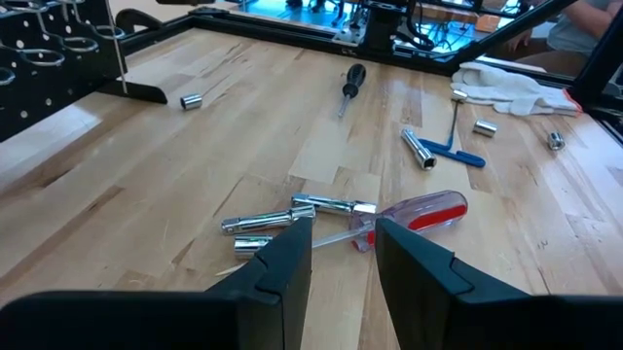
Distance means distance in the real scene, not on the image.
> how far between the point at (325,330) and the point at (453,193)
15.3 cm
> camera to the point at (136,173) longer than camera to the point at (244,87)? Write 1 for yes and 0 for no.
0
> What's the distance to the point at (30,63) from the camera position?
26.3 cm
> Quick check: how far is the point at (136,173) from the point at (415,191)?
25.6 cm
